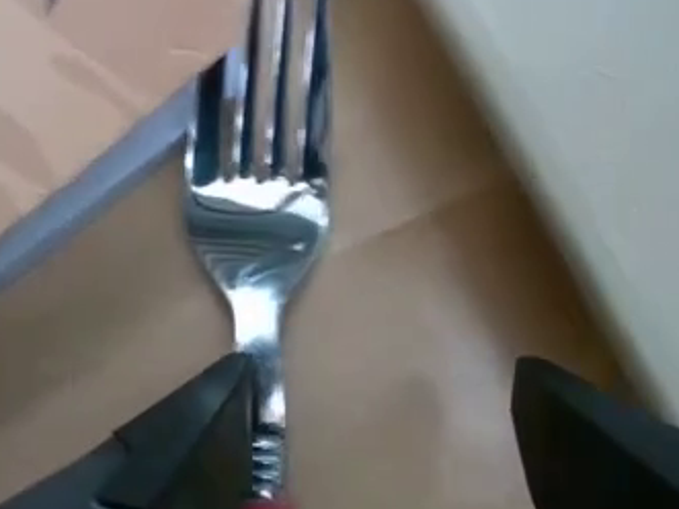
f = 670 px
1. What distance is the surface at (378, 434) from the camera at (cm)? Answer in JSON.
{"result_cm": 11.8}
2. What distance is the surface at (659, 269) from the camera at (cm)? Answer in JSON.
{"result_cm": 13.8}
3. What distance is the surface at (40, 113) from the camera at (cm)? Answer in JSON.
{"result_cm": 11.4}
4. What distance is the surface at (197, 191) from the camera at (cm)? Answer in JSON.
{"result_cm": 11.8}
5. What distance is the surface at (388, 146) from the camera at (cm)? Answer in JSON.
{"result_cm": 13.1}
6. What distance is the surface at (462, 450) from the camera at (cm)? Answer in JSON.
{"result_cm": 12.0}
